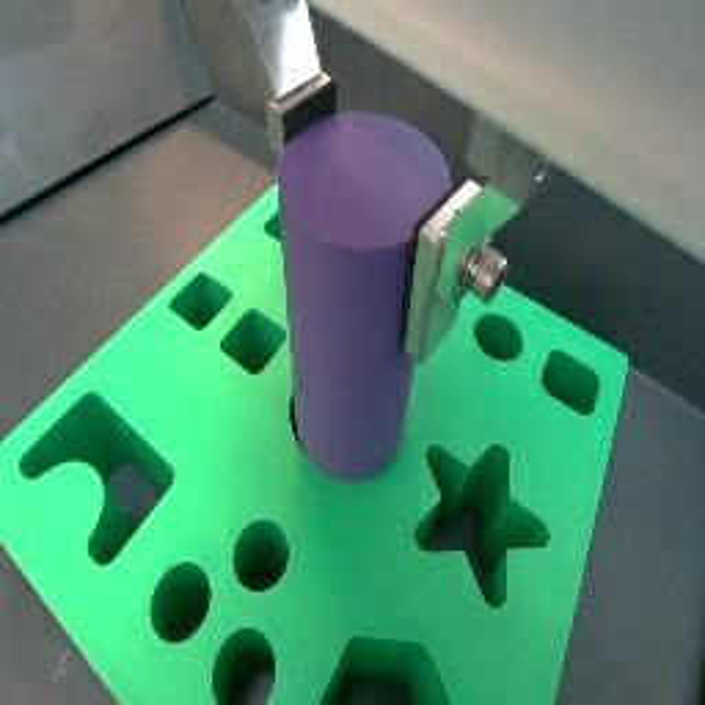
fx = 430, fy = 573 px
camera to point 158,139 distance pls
411 mm.
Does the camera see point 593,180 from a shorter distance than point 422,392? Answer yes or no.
Yes.
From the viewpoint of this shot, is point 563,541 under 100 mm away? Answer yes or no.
No.
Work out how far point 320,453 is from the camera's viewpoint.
178 mm.
